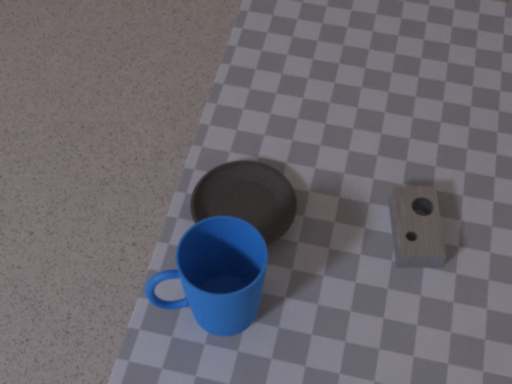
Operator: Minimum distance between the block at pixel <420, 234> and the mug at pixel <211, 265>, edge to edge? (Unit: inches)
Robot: 6.7
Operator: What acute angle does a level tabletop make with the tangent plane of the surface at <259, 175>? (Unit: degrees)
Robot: 29
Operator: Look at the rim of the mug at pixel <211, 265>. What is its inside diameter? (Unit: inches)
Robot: 3.5
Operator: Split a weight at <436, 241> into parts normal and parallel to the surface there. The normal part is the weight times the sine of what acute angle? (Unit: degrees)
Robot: 90
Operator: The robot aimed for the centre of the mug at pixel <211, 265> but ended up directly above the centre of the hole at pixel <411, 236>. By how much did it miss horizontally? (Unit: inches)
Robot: 9.3
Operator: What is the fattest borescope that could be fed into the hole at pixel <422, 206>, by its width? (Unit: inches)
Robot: 1.1
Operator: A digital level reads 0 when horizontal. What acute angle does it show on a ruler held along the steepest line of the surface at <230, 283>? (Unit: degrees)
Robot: 0
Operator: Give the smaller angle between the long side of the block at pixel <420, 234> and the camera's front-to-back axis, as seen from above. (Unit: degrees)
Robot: 0
